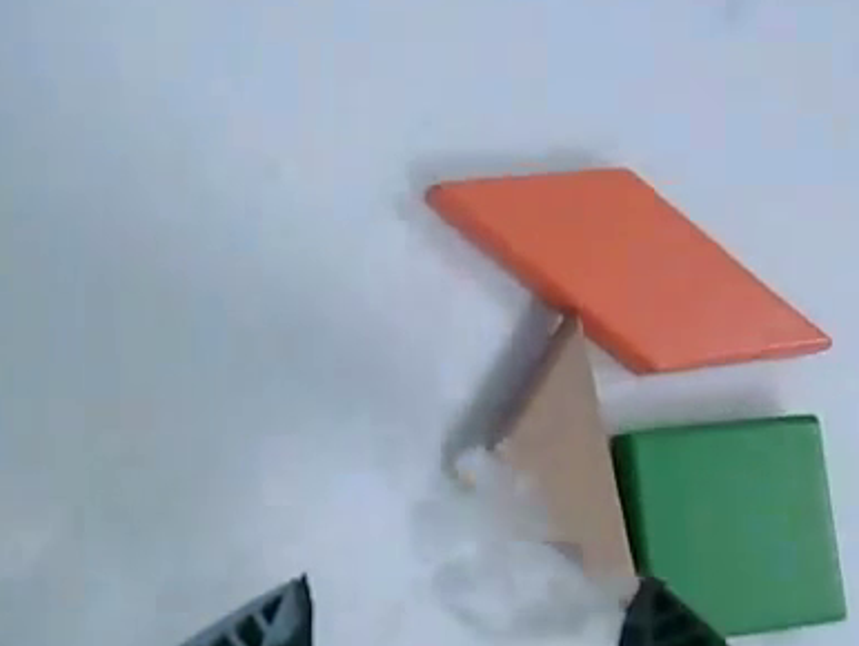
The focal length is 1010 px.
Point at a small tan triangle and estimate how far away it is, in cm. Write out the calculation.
Location: (550, 444)
Edge pixels: (510, 466), (608, 444)
Span in the image = sqrt((608 - 510)**2 + (466 - 444)**2) = 100 px
Physical span ~ 1.8 cm
Depth = focal length * physical span / span in the image = 1010 * 1.8 / 100 = 18.2 cm
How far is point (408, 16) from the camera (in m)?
0.186
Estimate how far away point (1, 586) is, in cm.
15.9
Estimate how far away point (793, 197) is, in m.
0.198
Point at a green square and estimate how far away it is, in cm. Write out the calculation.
Location: (722, 500)
Edge pixels: (714, 425), (744, 634)
Span in the image = sqrt((744 - 714)**2 + (634 - 425)**2) = 211 px
Physical span ~ 3.7 cm
Depth = focal length * physical span / span in the image = 1010 * 3.7 / 211 = 17.7 cm
